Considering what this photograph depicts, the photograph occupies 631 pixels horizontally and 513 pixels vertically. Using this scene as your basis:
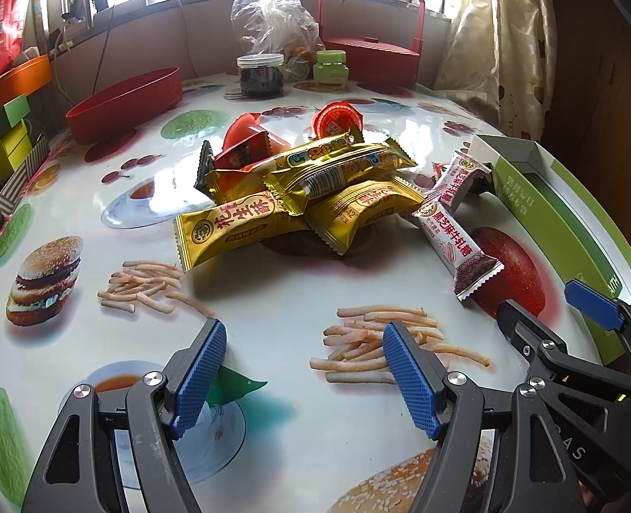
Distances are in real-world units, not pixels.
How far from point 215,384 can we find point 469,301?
143mm

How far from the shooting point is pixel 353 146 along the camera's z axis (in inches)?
7.30

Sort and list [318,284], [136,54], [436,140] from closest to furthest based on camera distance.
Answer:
[318,284]
[436,140]
[136,54]

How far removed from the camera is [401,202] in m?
0.17

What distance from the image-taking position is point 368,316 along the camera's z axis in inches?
5.15

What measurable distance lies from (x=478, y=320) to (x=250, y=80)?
0.40 metres

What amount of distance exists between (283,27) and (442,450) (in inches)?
21.38

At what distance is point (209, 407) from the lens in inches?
3.82

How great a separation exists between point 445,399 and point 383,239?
0.11 m

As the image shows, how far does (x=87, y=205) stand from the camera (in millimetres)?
176

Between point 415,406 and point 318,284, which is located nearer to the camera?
point 415,406

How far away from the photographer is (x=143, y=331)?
0.381 feet

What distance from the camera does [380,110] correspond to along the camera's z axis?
0.31m

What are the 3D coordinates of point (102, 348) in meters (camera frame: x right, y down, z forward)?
(-0.116, 0.051, 0.106)

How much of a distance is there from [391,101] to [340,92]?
0.261 ft

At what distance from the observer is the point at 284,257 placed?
0.498 ft

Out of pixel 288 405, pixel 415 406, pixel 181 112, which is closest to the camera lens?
pixel 415 406

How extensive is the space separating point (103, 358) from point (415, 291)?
6.95 inches

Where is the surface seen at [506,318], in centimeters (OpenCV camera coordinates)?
(10.8, 3.5, 12.0)

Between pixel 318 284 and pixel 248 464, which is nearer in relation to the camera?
pixel 248 464

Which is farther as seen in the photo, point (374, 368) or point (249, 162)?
point (249, 162)

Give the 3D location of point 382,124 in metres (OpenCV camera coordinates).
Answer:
(0.079, -0.154, 0.280)

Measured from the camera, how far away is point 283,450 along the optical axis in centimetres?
8.8
